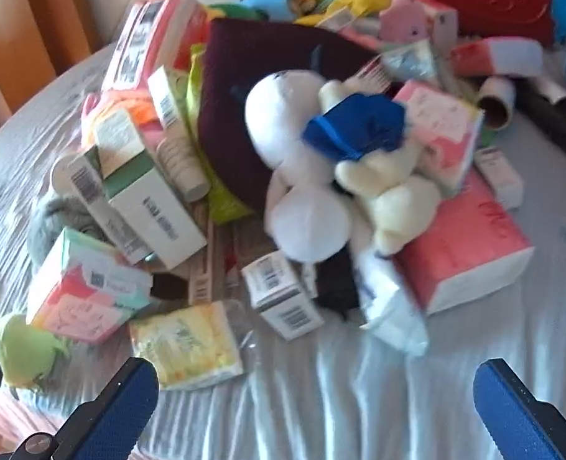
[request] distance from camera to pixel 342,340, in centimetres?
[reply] About 24.8 cm
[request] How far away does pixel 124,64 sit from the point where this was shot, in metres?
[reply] About 0.346 m
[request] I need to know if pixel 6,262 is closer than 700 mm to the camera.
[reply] Yes
